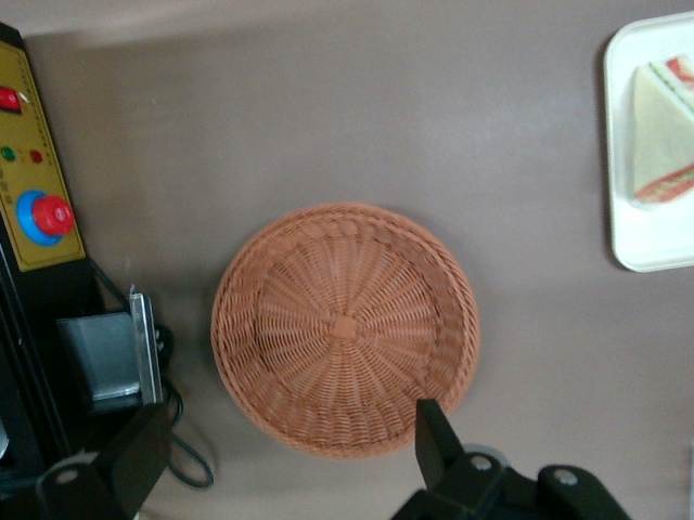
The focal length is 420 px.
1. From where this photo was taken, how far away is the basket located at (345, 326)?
Roughly 19.8 inches
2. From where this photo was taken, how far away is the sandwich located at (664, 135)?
Roughly 17.7 inches
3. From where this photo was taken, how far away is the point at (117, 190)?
Roughly 19.5 inches
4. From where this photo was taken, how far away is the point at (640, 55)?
Roughly 17.6 inches
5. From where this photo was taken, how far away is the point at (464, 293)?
Roughly 17.4 inches
